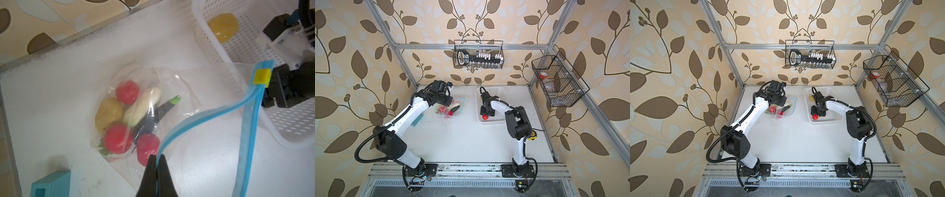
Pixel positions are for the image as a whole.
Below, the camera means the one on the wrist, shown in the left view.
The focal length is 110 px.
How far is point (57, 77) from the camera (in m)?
0.340
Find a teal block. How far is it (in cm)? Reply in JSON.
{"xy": [51, 184], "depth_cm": 24.5}
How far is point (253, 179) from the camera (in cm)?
27.8
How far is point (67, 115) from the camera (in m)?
0.322
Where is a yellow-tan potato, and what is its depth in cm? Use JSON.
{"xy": [108, 113], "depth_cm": 26.6}
